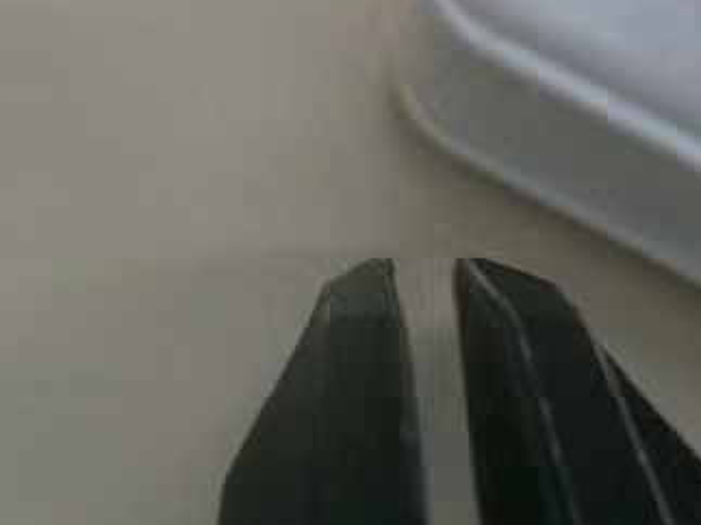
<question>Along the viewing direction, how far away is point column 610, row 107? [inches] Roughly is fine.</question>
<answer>Approx. 4 inches.</answer>
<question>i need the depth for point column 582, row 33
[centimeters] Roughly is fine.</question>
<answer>Approx. 9 centimeters.</answer>
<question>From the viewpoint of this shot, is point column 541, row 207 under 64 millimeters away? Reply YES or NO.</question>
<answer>NO.</answer>
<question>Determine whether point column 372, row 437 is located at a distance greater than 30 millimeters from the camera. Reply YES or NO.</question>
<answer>YES.</answer>
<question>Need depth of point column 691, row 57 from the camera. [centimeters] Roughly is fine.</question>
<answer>Approx. 9 centimeters.</answer>
